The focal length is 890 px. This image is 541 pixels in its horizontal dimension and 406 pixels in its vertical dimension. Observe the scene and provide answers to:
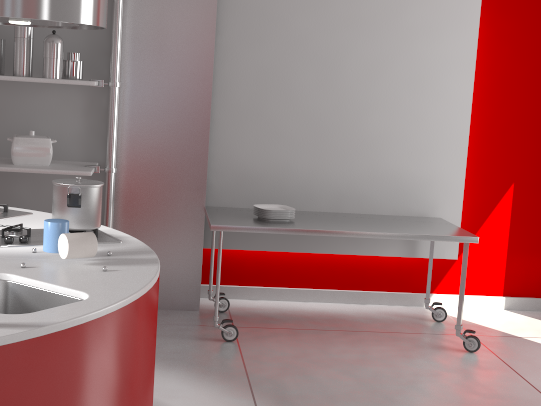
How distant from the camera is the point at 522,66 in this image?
6122 mm

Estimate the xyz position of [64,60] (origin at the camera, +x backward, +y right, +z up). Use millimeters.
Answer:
(-5150, -1208, 835)

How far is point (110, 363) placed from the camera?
2.35m

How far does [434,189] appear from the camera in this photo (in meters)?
5.86

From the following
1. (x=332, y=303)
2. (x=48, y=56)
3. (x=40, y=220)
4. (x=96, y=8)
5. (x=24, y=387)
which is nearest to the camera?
(x=24, y=387)

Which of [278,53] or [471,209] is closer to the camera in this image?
[278,53]

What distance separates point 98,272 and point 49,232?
0.25 m

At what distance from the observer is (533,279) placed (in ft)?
20.8

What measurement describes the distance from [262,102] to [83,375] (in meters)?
3.60

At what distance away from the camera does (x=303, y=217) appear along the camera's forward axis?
5.44m

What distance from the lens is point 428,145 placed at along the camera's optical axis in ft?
19.1

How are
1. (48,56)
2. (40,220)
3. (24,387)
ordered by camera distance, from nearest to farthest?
(24,387) → (40,220) → (48,56)

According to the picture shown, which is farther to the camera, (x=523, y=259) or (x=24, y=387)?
(x=523, y=259)

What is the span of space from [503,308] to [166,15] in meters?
3.11

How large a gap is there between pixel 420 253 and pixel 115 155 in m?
2.12

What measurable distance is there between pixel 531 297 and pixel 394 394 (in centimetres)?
233

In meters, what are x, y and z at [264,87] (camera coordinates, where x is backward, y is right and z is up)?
(-5.63, -0.04, 0.74)

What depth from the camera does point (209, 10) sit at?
545 cm

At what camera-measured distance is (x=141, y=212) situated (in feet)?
18.3

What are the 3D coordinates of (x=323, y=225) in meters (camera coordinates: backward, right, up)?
(-5.18, 0.31, -0.13)

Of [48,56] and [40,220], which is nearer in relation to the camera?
[40,220]

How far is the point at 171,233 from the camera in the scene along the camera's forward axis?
5.62 meters

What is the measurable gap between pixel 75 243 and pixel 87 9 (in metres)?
0.91
